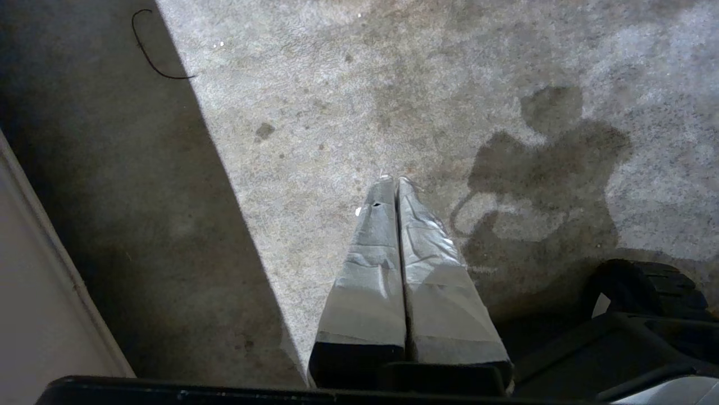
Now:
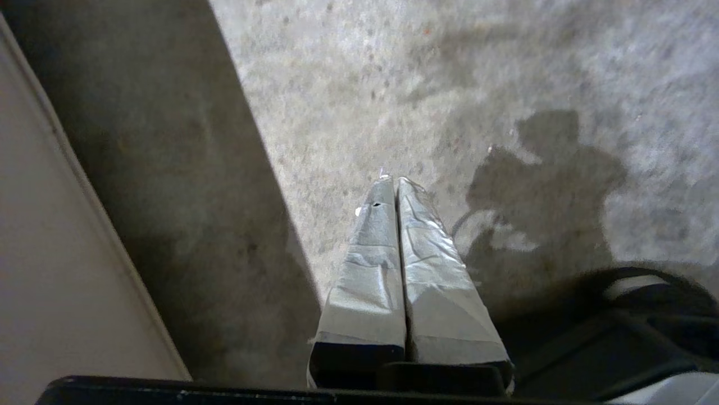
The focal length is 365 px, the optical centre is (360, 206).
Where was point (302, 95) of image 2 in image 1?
[296, 219]
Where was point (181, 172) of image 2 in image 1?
[184, 279]
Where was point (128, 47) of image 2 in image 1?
[137, 173]
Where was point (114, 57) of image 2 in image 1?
[124, 181]
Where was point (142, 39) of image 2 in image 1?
[150, 166]
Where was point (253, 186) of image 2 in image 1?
[250, 293]
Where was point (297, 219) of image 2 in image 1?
[291, 322]
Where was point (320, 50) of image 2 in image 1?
[312, 182]
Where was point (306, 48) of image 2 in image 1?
[300, 180]
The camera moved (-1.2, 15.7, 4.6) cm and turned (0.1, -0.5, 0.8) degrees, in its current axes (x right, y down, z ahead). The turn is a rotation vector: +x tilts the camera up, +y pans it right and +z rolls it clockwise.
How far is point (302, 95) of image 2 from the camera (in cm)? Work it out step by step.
Match in image 1: (296, 219)
Lens distortion: small
Corrected for the turn = (296, 219) rotated by (-0.1, 0.5, -0.8) degrees = (299, 220)
Parallax in y = 220 - 95 = 125 px
Pixels from centre = 220 - 206 = 14 px
Depth = (focal length * move down - pixels from centre * move ahead) / parallax = (365 * 15.7 - 14 * 4.6) / 125 = (5730.5 - 64.4) / 125 = 5666.1 / 125 = 45.3 cm
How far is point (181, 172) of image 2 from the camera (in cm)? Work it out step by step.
Match in image 1: (184, 279)
Lens distortion: small
Corrected for the turn = (184, 279) rotated by (-0.1, 0.5, -0.8) degrees = (189, 282)
Parallax in y = 282 - 172 = 110 px
Pixels from centre = 282 - 206 = 76 px
Depth = (focal length * move down - pixels from centre * move ahead) / parallax = (365 * 15.7 - 76 * 4.6) / 110 = (5730.5 - 349.6) / 110 = 5380.9 / 110 = 48.9 cm
